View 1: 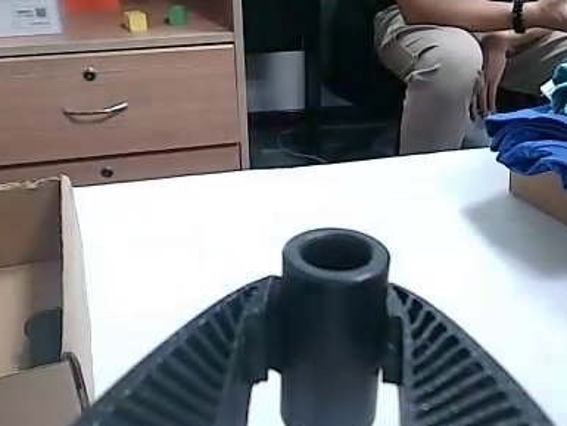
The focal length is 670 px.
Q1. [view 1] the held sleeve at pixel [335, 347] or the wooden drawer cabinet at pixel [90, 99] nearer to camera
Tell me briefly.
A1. The held sleeve is closest.

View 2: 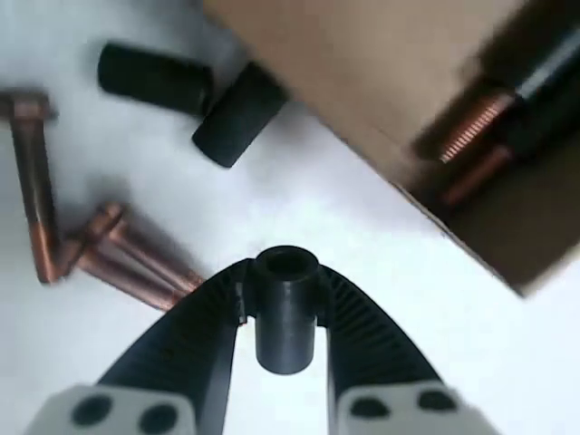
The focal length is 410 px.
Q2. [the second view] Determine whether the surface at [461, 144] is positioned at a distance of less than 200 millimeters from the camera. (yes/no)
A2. yes

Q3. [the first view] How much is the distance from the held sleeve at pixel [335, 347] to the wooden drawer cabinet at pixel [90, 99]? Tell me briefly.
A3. Around 1009 millimeters.

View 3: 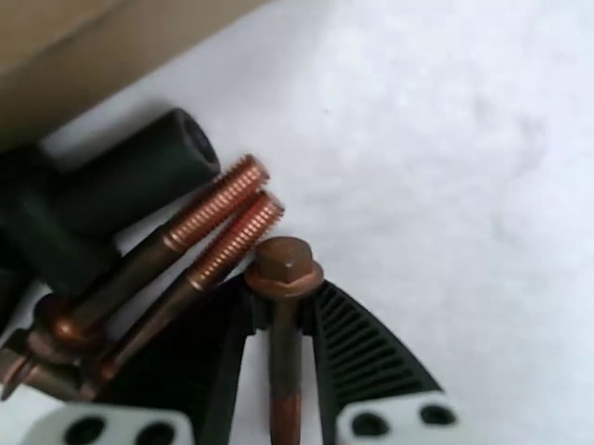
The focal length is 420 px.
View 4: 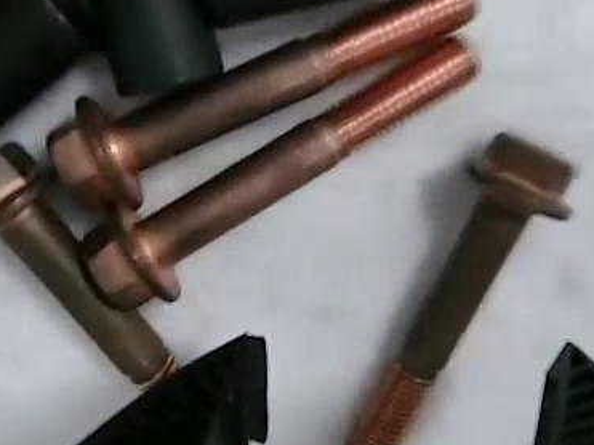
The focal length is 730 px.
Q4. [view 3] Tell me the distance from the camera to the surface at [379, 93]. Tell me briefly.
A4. I'd say 102 millimeters.

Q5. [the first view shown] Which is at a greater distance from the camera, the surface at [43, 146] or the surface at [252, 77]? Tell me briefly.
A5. My answer is the surface at [252, 77].

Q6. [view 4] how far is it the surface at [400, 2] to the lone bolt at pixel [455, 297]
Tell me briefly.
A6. Looks like 53 millimeters.

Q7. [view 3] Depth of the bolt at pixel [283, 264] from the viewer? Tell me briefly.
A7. About 107 millimeters from the camera.

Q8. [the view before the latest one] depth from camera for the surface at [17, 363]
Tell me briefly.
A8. Somewhere near 112 millimeters.

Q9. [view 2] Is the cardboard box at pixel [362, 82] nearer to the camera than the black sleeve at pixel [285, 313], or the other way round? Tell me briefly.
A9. It looks like the black sleeve is nearer.

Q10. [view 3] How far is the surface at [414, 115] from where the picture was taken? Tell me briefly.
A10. Looks like 103 millimeters.

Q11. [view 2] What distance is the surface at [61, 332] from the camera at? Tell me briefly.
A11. 197 millimeters.

